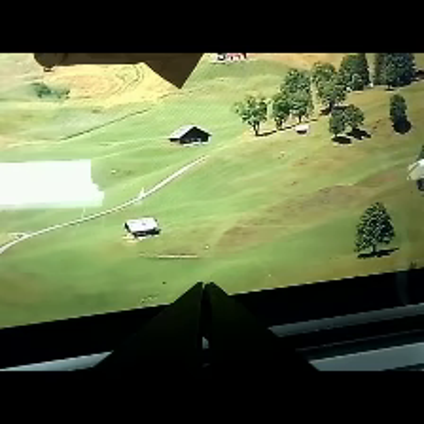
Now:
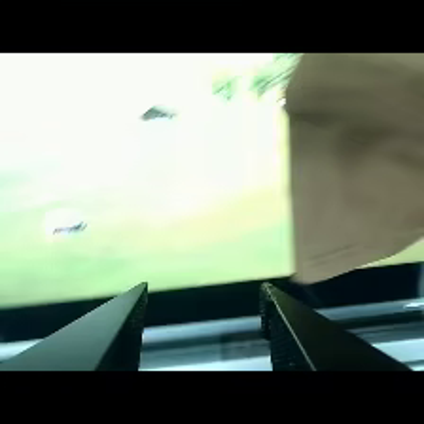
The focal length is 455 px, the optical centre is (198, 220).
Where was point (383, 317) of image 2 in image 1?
[389, 322]
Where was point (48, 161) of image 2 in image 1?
[94, 184]
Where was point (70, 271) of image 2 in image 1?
[110, 285]
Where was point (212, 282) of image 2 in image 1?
[238, 293]
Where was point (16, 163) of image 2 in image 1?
[65, 187]
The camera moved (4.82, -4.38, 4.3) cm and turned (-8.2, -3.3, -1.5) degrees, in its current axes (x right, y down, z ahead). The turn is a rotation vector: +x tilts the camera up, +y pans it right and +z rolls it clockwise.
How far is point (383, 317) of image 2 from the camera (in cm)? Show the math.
Match in image 1: (389, 322)
Lens distortion: small
Without the rotation = (389, 322) rotated by (8.2, 3.3, 1.5) degrees = (414, 262)
Shift in y = 262 - 317 = -55 px
Pixels from centre = 262 - 220 = 42 px
Depth = (focal length * move down - pixels from centre * move ahead) / shift = (455 * (-4.38) - 42 * 4.3) / (-55) = (-1992.9 - 180.6) / (-55) = -2173.5 / (-55) = 39.5 cm
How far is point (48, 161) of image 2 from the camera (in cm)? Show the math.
Match in image 1: (94, 184)
Lens distortion: small
Without the rotation = (94, 184) rotated by (8.2, 3.3, 1.5) degrees = (121, 116)
Shift in x = 121 - 48 = 73 px
Pixels from centre = 121 - 198 = -77 px
Depth = (focal length * move right - pixels from centre * move ahead) / shift = (455 * 4.82 - (-77) * 4.3) / 73 = (2193.1 - (-331.1)) / 73 = 2524.2 / 73 = 34.6 cm
